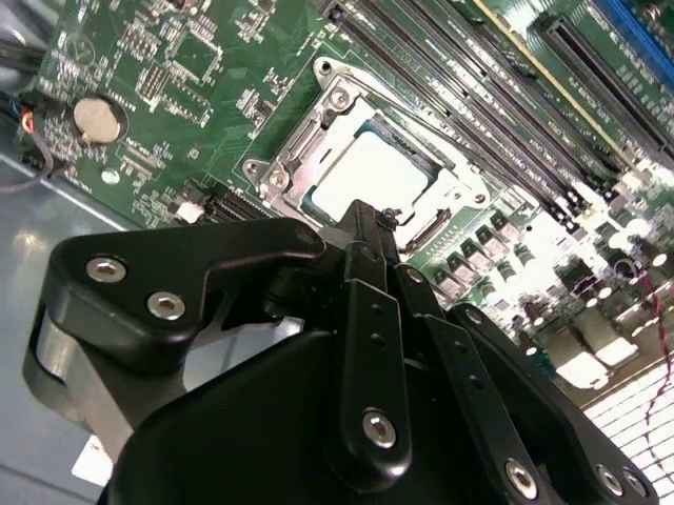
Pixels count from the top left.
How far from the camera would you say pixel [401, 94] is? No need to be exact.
About 0.18 m.

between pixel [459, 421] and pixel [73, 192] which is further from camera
Pixel [73, 192] is farther.

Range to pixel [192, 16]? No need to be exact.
Somewhere near 0.17 m.

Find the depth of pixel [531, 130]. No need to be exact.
Approximately 0.18 m.

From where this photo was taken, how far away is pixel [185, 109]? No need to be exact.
It's roughly 0.18 m from the lens.

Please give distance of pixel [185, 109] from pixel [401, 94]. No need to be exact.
Best guess: 0.09 m.

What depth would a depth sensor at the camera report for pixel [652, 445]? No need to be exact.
Estimated at 0.19 m.

